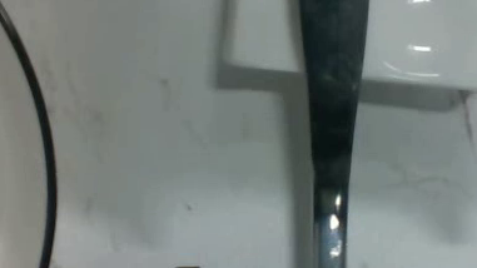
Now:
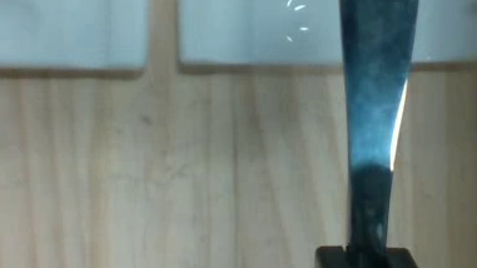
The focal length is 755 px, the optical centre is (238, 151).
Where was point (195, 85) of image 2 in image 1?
out of view
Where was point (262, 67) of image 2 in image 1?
out of view
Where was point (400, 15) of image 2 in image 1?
moved
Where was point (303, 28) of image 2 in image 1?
out of view
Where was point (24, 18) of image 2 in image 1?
out of view
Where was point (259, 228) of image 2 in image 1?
out of view
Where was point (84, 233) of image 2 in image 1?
out of view
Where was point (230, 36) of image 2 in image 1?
out of view
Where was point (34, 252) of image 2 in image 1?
out of view
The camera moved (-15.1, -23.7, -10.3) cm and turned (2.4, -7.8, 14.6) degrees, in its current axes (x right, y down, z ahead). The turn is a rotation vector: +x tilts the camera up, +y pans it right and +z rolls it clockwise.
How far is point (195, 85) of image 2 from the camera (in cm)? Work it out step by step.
Same point in image 1: out of view, so can't triangulate
Depth by eye ≈ 29.8 cm
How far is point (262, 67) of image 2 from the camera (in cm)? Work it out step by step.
Same point in image 1: out of view, so can't triangulate
Depth by eye ≈ 29.6 cm
